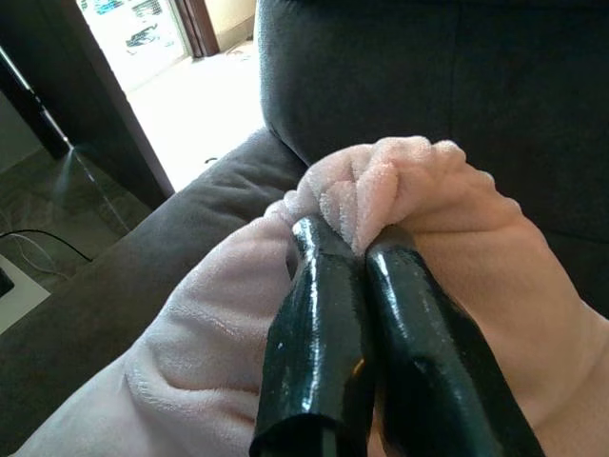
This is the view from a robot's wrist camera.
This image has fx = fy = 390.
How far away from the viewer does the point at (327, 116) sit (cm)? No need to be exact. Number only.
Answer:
45
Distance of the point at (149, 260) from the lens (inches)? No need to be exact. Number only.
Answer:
16
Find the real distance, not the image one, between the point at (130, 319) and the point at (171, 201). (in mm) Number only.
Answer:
182
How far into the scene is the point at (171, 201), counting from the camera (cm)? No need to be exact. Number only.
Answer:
50
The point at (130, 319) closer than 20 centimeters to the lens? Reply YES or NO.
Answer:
NO
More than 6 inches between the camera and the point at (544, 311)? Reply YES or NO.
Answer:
NO
